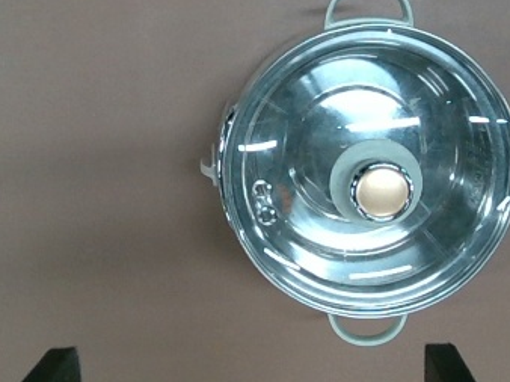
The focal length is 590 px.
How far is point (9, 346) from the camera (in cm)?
62.4
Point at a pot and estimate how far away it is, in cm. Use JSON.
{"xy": [373, 183], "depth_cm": 42.5}
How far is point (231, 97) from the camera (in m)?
0.59
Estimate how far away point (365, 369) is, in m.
0.64
